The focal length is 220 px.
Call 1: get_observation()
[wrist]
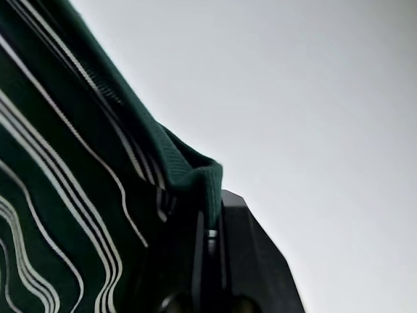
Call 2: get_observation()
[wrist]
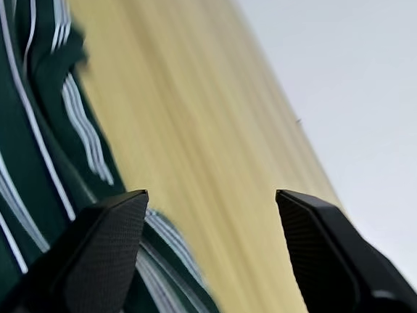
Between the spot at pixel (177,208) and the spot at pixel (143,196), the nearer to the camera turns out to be the spot at pixel (143,196).
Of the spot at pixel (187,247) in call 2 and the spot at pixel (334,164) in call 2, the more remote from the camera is the spot at pixel (334,164) in call 2.
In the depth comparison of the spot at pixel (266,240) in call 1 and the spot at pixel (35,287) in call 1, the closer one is the spot at pixel (266,240) in call 1.
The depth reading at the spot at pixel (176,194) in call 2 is 18.4 centimeters.
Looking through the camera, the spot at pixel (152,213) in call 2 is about 15.8 centimeters away.
